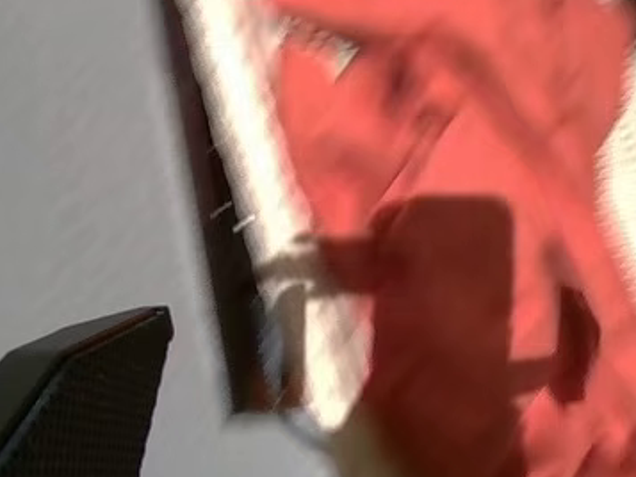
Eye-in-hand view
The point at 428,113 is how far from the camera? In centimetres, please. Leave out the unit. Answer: 29.2
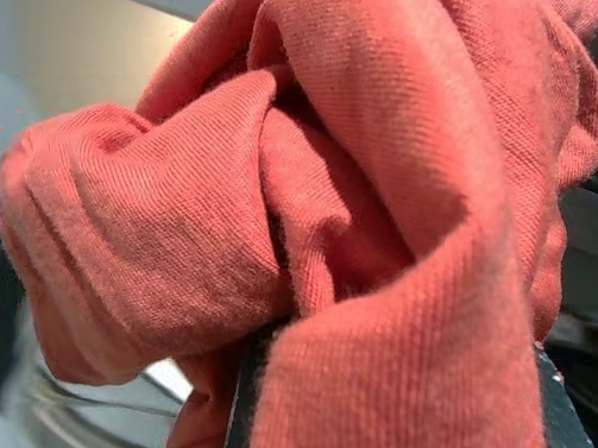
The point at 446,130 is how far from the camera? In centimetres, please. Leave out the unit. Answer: 6.2
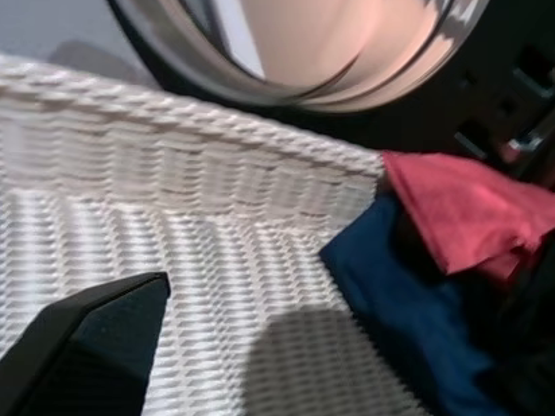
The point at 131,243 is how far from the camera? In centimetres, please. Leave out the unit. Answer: 29.3
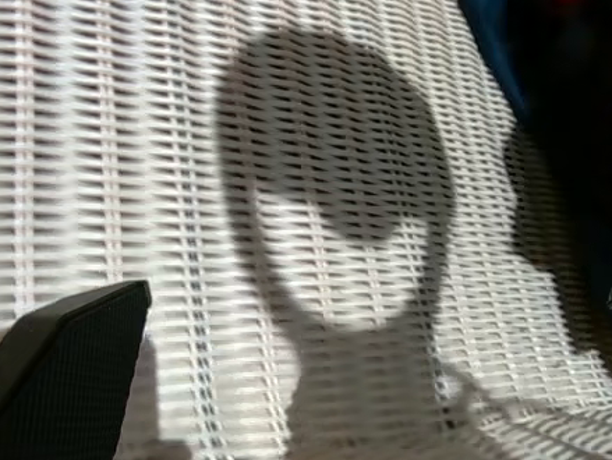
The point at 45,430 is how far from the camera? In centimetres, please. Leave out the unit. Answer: 7.3
